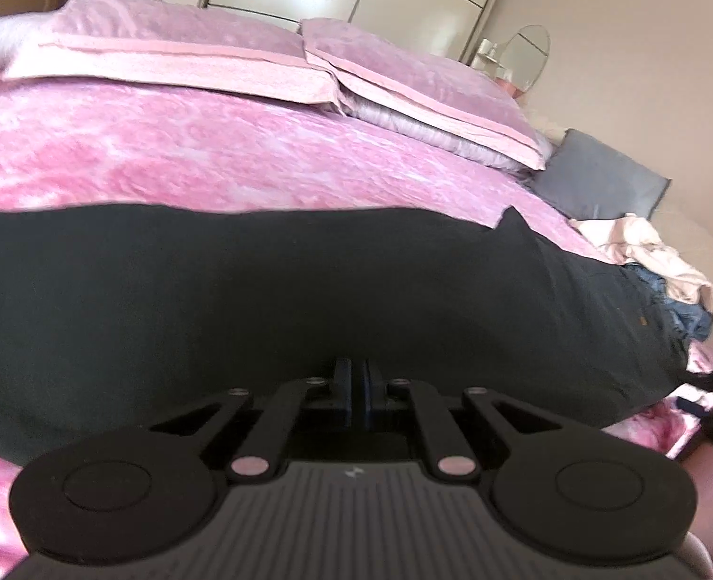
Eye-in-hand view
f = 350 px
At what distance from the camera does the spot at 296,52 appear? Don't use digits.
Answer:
Fifty-eight centimetres.
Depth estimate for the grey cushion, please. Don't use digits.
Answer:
Eighty centimetres.
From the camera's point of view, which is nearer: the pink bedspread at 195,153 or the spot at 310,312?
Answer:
The spot at 310,312.
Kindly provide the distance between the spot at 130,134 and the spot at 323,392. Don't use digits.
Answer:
Forty centimetres.
